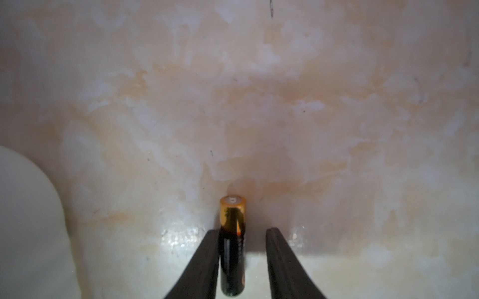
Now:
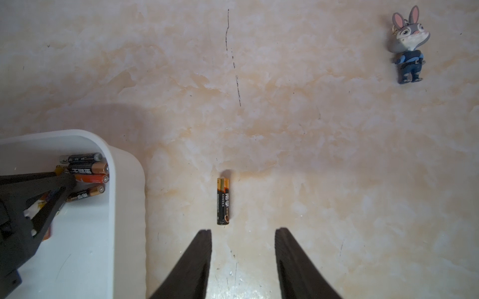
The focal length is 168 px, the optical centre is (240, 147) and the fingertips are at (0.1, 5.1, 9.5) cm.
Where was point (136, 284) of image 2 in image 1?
out of view
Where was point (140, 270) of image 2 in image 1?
out of view
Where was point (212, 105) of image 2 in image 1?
[198, 9]
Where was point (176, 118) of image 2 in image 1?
[104, 45]
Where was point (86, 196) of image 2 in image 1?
out of view
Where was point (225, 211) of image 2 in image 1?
[241, 270]
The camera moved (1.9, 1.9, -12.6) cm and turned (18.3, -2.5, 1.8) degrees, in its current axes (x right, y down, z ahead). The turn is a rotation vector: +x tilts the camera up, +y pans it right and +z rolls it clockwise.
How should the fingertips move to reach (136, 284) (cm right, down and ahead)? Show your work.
Same point in image 1: out of view, so can't triangulate
Estimated depth ~ 17.4 cm
Right of the camera ~ -10.9 cm
Down from the camera ~ 13.3 cm
Offset = (right, down, depth) - fingertips = (-10.9, 13.3, 17.4) - (0.1, 5.1, 9.5) = (-11.0, 8.2, 7.9) cm
Is that point where the fingertips would close? no
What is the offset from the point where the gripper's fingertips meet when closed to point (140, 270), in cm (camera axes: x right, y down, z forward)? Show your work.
Same point in image 1: out of view, so can't triangulate
Estimated depth ~ 18.6 cm
Right of the camera ~ -11.2 cm
Down from the camera ~ 12.8 cm
Offset = (right, down, depth) - fingertips = (-11.2, 12.8, 18.6) - (0.1, 5.1, 9.5) = (-11.3, 7.7, 9.1) cm
Is that point where the fingertips would close? no
